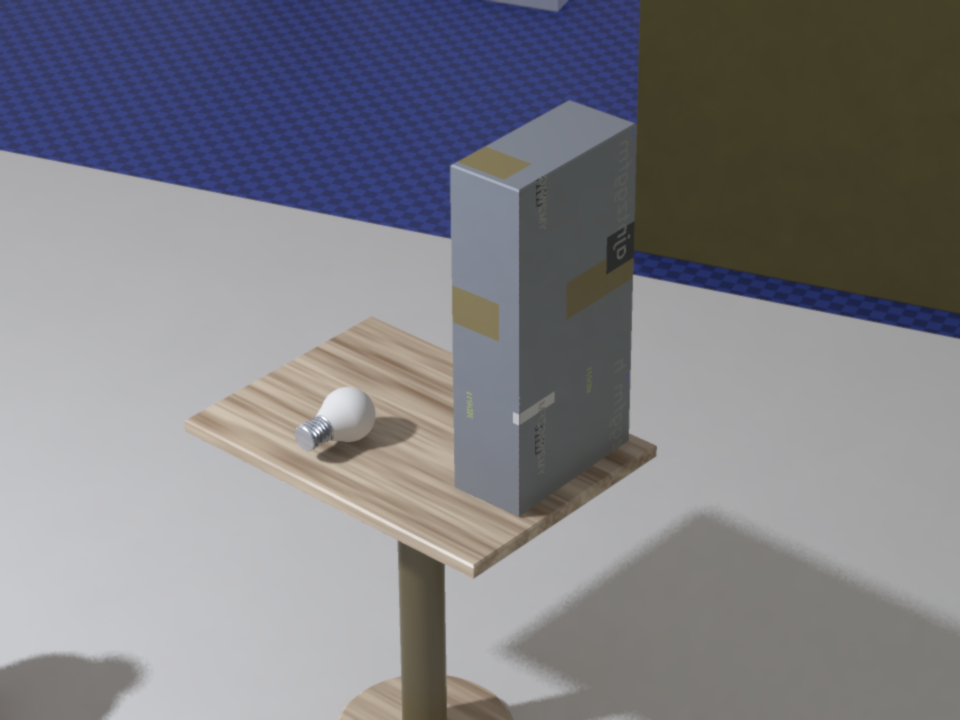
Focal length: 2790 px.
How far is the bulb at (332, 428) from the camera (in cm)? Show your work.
Actual span ≈ 3.9 cm
Edge pixels: (311, 450), (366, 395)
Apparent span = √((366 - 311)² + (450 - 395)²) = 78 px
Depth = focal length × actual span / apparent span = 2790 × 3.9 / 78 = 139.5 cm
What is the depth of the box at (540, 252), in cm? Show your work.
Actual span ≈ 18.7 cm
Edge pixels: (534, 505), (544, 114)
Apparent span = √((544 - 534)² + (505 - 114)²) = 391 px
Depth = focal length × actual span / apparent span = 2790 × 18.7 / 391 = 133.4 cm
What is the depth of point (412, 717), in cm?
146.9
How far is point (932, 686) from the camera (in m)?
1.525
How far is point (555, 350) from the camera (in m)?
1.298
